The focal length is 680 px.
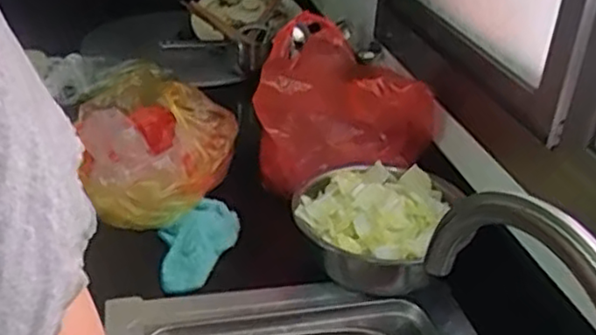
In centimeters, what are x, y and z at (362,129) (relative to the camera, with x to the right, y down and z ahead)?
(9.2, -5.3, 96.9)

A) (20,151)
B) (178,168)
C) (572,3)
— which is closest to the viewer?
(20,151)

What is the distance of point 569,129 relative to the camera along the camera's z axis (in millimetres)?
720

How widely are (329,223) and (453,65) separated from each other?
0.287 meters

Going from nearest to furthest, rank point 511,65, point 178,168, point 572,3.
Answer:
point 572,3, point 511,65, point 178,168

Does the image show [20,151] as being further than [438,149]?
No

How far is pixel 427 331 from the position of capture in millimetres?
843

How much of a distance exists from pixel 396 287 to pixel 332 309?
86mm

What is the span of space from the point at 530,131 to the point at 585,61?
0.396 feet

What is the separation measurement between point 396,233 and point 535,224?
41.4 centimetres

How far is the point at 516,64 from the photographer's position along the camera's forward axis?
812 millimetres

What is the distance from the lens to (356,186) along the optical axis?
0.880 meters

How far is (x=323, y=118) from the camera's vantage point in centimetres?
97.2

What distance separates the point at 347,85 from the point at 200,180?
0.813ft

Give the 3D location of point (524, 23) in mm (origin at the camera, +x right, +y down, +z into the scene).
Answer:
(263, -168, 798)

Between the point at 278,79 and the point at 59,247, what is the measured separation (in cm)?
67.8

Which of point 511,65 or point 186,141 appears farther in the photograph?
point 186,141

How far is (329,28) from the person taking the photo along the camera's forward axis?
1036 millimetres

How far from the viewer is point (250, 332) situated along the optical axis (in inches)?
32.80

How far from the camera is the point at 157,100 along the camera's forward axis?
1.081 m

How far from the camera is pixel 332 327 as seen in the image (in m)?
0.869

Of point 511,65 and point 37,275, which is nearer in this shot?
point 37,275

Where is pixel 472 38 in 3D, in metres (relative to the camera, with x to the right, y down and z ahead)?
(0.229, -0.169, 0.905)
